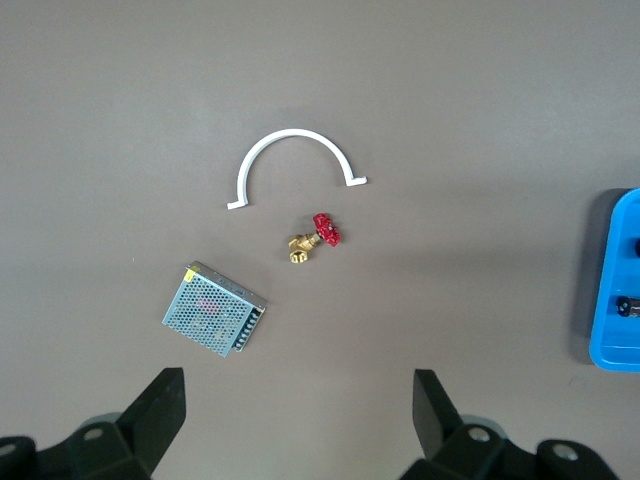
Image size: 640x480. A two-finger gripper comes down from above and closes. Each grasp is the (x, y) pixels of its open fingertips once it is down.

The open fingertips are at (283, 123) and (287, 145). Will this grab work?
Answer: Yes

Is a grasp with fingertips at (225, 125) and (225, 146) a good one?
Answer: No

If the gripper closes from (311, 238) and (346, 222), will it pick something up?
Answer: Yes

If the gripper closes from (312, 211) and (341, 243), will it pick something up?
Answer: Yes

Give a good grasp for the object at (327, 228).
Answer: [[316, 235], [338, 220]]

